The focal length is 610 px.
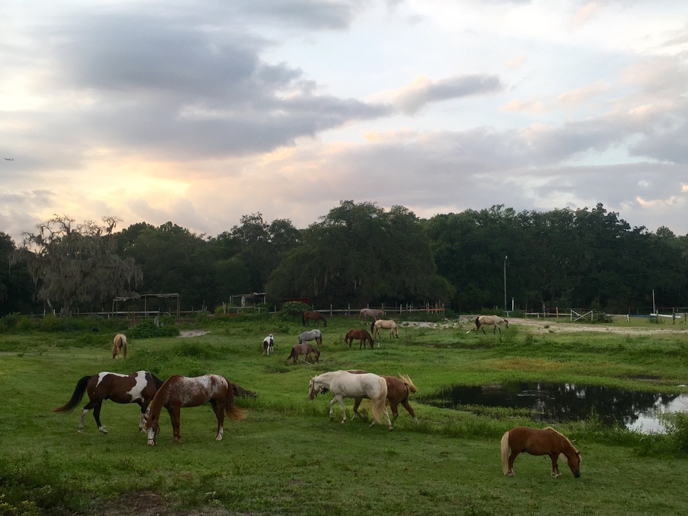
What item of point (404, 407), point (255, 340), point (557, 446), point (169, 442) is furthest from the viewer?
point (255, 340)

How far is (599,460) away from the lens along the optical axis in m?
11.7

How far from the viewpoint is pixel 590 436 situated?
1373 cm

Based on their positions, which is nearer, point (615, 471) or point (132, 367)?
point (615, 471)

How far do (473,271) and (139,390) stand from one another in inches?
2620

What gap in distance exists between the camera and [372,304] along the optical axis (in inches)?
2469

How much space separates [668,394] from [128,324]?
1508 inches

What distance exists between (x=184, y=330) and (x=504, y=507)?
3831 centimetres

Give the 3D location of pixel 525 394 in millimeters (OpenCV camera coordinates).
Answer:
(6121, 4616, 20468)

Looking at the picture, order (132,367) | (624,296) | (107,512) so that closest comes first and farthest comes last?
(107,512) < (132,367) < (624,296)

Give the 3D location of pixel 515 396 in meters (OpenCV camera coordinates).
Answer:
(5.70, 4.60, 20.12)

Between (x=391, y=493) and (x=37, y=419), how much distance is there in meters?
9.14

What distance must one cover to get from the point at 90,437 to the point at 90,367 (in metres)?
11.8

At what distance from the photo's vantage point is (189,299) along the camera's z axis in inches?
2756

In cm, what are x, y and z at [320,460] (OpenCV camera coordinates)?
(-43, 371, 1109)

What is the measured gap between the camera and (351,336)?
108 ft

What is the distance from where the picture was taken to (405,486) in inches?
376

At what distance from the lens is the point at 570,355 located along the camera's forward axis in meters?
27.9

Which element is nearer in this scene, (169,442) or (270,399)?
(169,442)

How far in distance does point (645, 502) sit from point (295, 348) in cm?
1911

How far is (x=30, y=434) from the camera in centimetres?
1255

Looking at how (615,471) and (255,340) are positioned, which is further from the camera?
(255,340)

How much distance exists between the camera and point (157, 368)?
21.0 meters
